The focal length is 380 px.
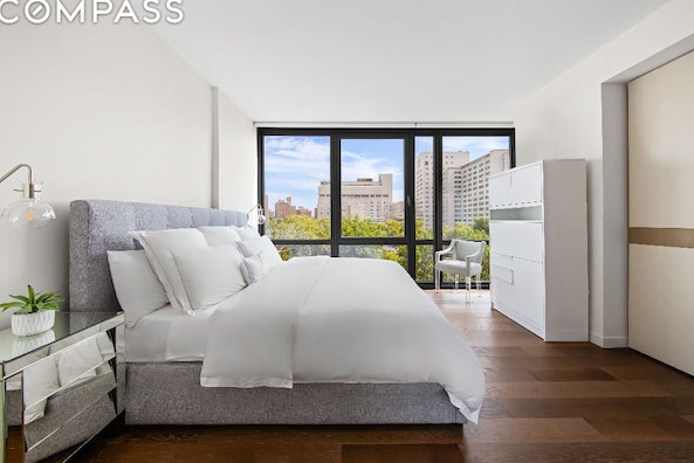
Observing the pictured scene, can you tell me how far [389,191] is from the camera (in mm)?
5887

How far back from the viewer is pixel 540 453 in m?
1.83

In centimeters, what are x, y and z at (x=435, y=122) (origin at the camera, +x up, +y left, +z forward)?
(161, -131, 557)

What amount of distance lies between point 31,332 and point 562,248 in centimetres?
379

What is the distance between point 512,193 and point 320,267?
2.29 m

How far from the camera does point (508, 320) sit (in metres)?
4.16

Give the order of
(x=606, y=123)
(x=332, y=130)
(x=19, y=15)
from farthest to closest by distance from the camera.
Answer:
(x=332, y=130) → (x=606, y=123) → (x=19, y=15)

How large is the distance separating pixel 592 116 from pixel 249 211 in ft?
13.5

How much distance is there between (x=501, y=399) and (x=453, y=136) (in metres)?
4.35

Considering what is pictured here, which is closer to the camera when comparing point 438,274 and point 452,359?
point 452,359

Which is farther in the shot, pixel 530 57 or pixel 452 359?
pixel 530 57

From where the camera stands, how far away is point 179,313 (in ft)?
6.83

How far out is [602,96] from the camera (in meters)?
3.28

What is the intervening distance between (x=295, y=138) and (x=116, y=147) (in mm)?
3579

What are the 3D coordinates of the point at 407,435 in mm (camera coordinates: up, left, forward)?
(-1047, -313, 1974)

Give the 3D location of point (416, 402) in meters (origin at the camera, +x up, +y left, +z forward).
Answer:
(-0.89, -0.36, 1.99)

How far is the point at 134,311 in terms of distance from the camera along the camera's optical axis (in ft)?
6.73

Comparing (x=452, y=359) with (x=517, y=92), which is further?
(x=517, y=92)

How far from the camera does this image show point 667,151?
2861 millimetres

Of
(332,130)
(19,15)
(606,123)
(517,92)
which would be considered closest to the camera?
(19,15)

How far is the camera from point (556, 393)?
8.02 feet

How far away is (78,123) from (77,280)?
2.93 feet

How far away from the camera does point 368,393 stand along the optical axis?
1991 millimetres
